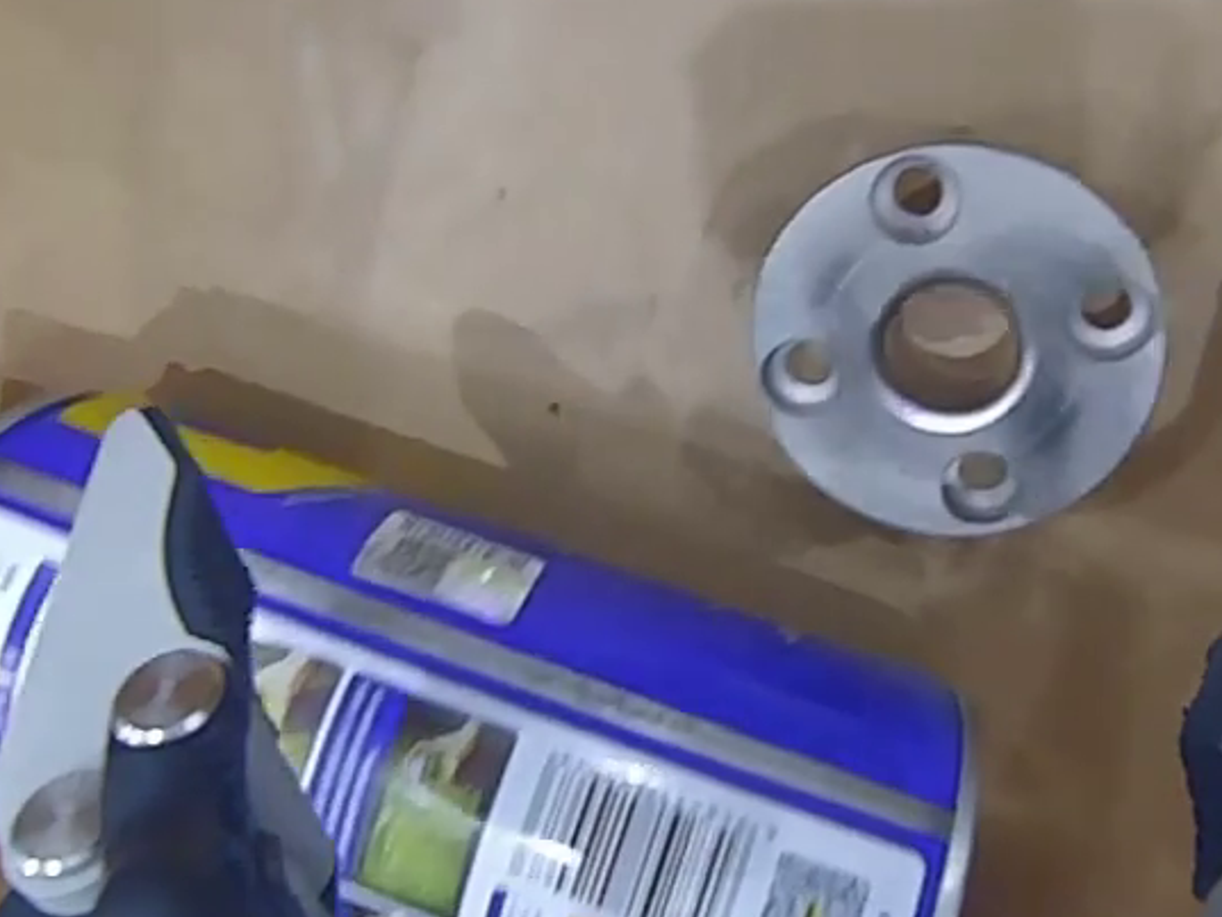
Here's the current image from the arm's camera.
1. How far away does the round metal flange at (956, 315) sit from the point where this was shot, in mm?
151 millimeters.
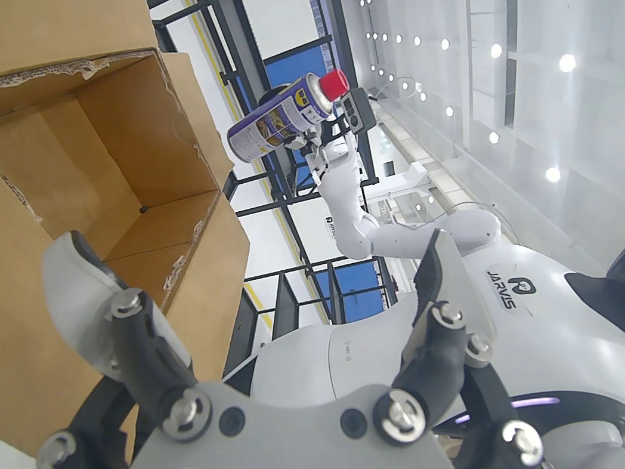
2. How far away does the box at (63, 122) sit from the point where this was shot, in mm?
390 millimeters.
